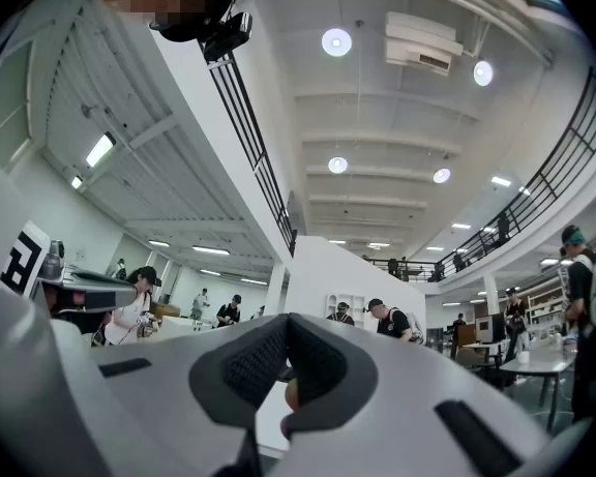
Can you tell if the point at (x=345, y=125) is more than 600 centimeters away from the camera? no
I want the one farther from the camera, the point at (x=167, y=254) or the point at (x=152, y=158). point at (x=167, y=254)
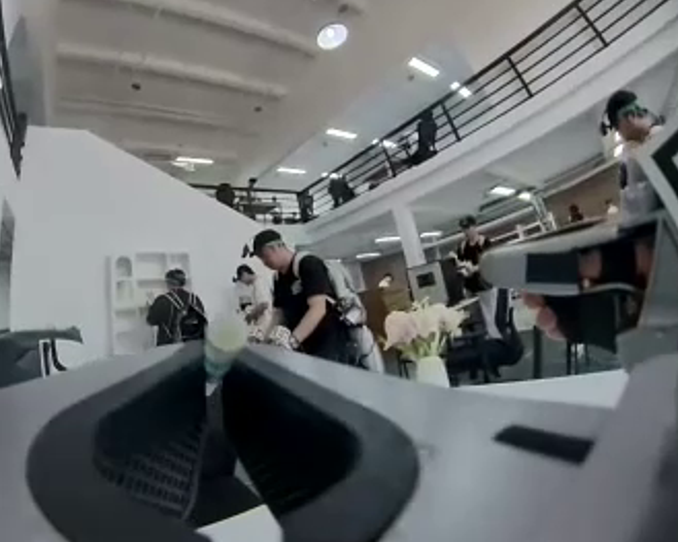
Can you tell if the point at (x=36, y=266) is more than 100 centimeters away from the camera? yes
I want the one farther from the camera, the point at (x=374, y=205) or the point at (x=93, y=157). point at (x=374, y=205)
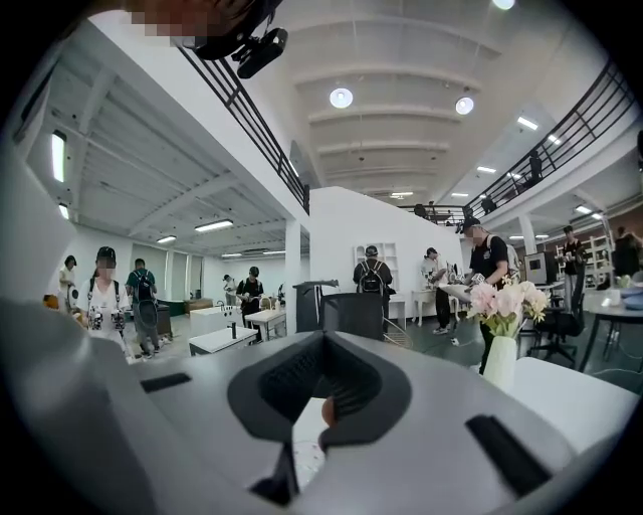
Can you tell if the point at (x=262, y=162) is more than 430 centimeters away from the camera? no
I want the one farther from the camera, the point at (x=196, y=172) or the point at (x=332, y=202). point at (x=332, y=202)
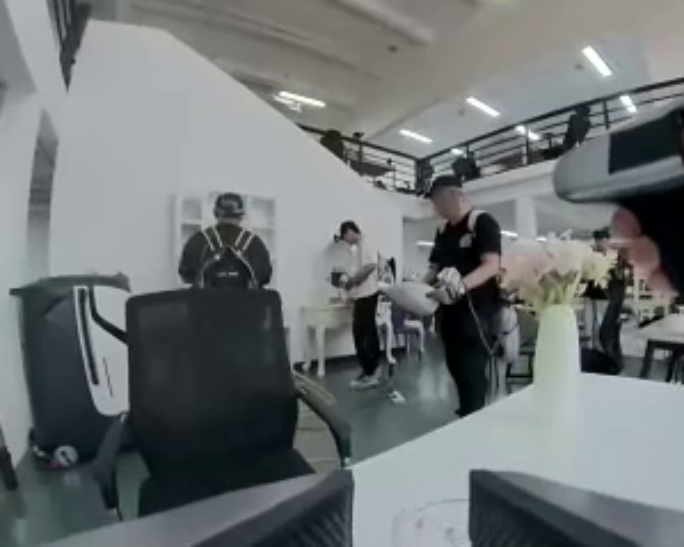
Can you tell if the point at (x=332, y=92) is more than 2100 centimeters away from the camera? no
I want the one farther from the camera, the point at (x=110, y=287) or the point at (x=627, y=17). point at (x=627, y=17)
